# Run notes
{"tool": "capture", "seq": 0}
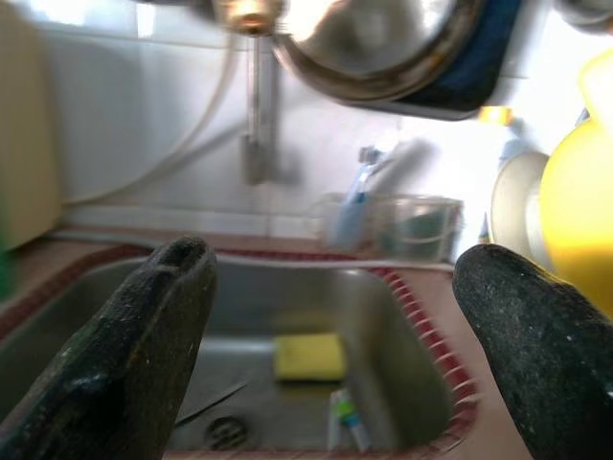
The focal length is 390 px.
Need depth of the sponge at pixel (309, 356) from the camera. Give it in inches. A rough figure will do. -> 21 in
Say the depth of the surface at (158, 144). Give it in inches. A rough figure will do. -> 22 in
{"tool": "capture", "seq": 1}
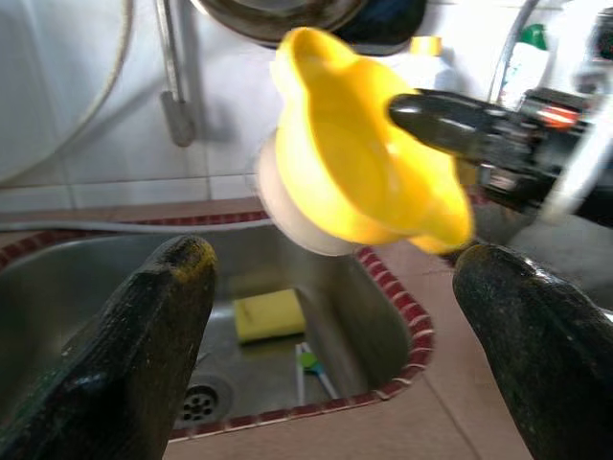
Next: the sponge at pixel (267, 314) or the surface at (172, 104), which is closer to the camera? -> the surface at (172, 104)
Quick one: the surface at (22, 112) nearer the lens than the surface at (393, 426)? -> no
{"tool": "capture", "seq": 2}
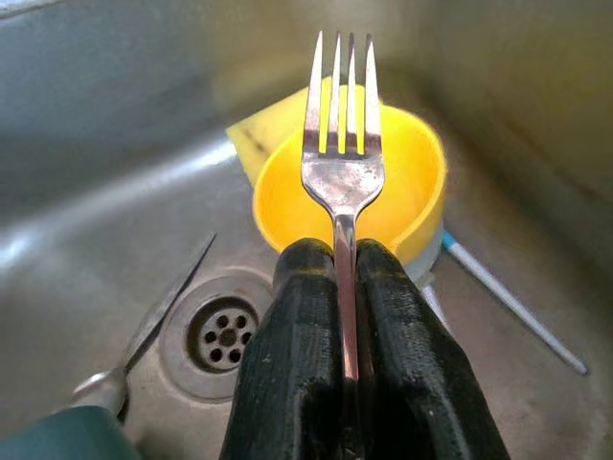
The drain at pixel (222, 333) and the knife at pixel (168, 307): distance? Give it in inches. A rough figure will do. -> 2 in
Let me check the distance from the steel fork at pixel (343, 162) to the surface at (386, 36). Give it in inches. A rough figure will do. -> 7 in
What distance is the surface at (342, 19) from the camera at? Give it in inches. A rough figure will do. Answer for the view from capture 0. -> 19 in
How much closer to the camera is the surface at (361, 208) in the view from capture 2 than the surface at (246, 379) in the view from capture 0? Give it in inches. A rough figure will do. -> 17 in
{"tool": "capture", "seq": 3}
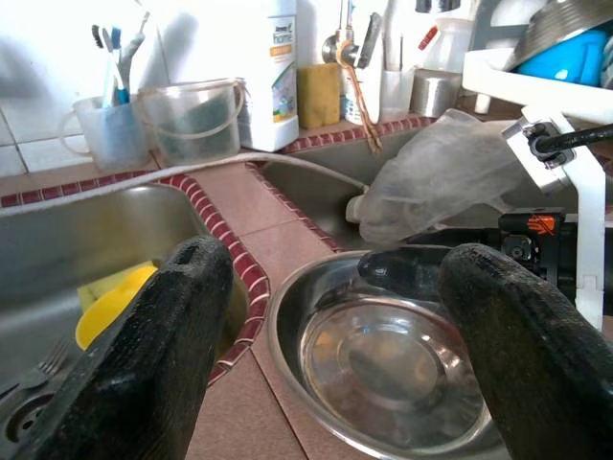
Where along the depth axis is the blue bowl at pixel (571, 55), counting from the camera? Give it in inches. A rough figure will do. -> 24 in
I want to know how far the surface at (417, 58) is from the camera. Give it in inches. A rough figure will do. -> 26 in
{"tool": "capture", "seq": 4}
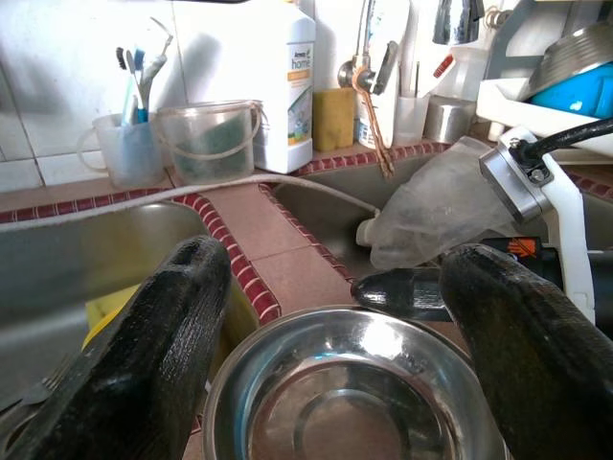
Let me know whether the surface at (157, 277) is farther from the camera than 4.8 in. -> no
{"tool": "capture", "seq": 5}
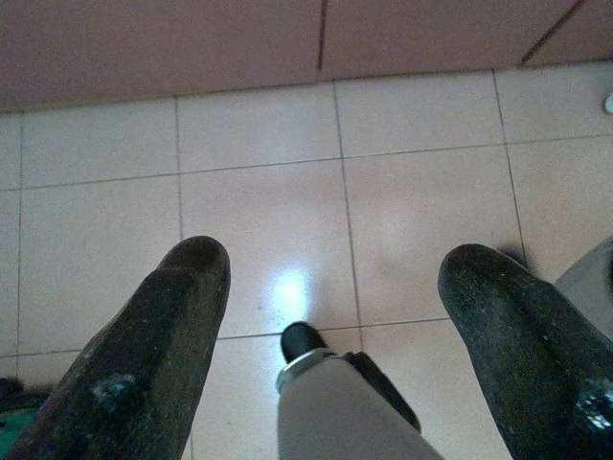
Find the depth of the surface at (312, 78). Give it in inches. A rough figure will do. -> 27 in
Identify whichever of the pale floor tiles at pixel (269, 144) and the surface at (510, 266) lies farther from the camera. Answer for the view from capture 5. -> the pale floor tiles at pixel (269, 144)
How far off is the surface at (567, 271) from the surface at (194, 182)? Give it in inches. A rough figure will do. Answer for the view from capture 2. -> 10 in
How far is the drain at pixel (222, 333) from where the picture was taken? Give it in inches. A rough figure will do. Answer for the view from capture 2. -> 10 in
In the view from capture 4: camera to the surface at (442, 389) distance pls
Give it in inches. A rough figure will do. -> 9 in
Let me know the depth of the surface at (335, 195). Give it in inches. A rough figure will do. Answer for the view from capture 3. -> 24 in
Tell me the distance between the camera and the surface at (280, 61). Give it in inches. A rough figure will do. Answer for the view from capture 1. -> 8 in
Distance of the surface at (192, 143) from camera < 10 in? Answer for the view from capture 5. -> no
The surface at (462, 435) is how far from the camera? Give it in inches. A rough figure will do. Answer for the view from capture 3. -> 8 in
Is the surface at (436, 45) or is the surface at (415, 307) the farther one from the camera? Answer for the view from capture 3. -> the surface at (436, 45)
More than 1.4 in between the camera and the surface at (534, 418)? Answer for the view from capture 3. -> yes
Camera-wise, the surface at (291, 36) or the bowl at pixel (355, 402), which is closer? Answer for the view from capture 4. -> the bowl at pixel (355, 402)
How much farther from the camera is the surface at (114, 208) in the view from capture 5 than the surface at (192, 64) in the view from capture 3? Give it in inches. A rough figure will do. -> 6 in
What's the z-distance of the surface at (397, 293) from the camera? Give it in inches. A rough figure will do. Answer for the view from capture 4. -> 9 in
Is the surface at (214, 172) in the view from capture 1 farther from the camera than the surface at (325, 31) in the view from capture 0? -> yes
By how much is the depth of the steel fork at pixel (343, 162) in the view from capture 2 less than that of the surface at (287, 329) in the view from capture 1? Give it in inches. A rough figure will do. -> 16 in
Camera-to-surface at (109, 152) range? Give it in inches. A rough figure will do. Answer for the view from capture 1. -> 21 in
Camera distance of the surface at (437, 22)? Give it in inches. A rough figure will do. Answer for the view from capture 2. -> 9 in
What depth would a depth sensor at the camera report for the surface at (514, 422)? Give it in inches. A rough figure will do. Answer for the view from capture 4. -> 3 in
